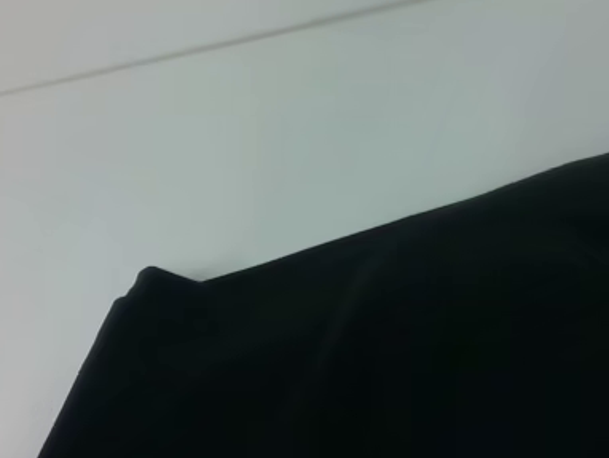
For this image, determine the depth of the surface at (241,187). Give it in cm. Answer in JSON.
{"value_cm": 41.1}
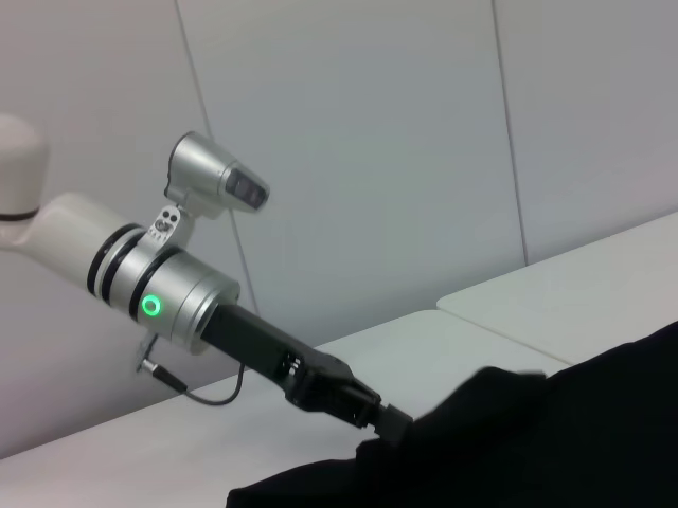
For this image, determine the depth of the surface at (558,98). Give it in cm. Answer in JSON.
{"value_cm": 87.3}
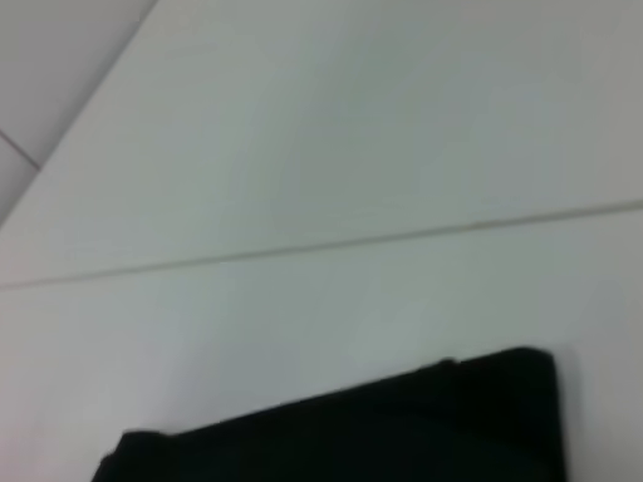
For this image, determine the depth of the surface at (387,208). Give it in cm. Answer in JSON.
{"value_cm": 45.5}
